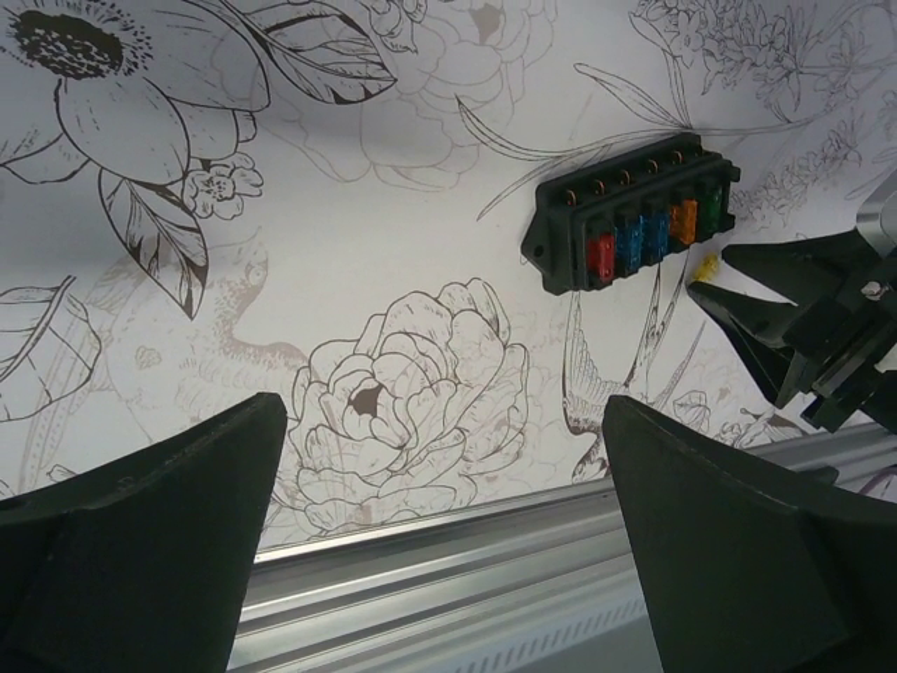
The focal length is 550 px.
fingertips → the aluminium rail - 0.182 m.
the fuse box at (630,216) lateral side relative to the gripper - Right.
